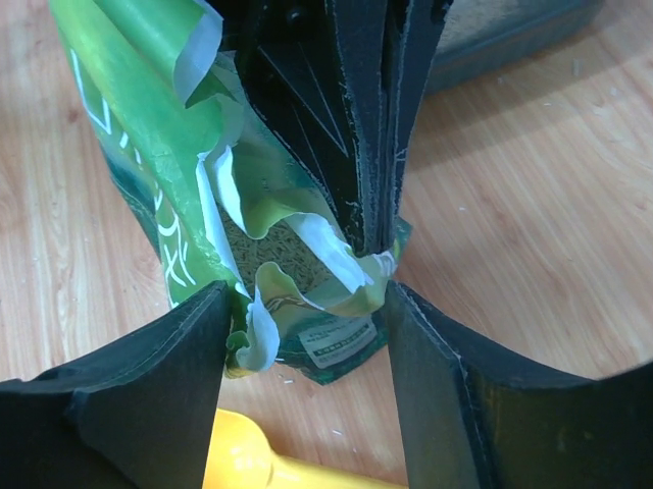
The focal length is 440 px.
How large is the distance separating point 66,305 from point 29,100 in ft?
0.829

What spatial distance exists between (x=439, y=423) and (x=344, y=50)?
9.3 centimetres

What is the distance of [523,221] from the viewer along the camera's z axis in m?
0.335

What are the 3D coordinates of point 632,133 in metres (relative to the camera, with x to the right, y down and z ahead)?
(0.234, -0.085, 0.343)

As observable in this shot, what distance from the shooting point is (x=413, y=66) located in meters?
0.129

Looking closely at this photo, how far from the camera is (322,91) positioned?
0.459ft

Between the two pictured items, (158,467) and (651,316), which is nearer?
(158,467)

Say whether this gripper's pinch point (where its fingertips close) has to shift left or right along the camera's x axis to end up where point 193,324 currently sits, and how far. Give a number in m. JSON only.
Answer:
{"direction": "left", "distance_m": 0.019}

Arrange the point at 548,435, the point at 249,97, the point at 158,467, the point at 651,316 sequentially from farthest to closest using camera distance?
the point at 651,316
the point at 249,97
the point at 158,467
the point at 548,435

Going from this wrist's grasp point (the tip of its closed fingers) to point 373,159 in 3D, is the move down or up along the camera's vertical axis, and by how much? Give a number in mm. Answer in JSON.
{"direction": "up", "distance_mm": 43}

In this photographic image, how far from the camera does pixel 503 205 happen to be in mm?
341

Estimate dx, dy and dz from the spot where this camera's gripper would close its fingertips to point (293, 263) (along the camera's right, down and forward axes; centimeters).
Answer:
(0.1, -1.0, 0.7)

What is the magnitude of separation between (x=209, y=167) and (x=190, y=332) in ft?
0.215

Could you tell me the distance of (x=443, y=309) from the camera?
12.75 inches

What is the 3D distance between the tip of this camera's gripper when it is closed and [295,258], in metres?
0.015

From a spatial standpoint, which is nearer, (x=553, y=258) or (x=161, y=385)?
(x=161, y=385)

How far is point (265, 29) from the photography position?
0.437 feet

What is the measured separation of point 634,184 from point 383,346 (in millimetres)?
220

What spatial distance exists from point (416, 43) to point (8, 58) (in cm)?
56.7

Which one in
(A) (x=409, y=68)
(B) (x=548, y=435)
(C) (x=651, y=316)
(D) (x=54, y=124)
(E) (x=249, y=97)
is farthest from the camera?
(D) (x=54, y=124)

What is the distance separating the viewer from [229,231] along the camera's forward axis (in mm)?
148

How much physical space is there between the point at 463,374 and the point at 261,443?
0.769 ft

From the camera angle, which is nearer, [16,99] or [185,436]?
[185,436]

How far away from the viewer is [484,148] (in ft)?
1.176

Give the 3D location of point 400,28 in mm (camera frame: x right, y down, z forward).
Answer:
(20, -60, 121)

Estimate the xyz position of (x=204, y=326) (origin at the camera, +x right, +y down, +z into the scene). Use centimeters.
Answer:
(-3.2, 2.2, 11.5)

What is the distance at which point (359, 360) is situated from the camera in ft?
1.004
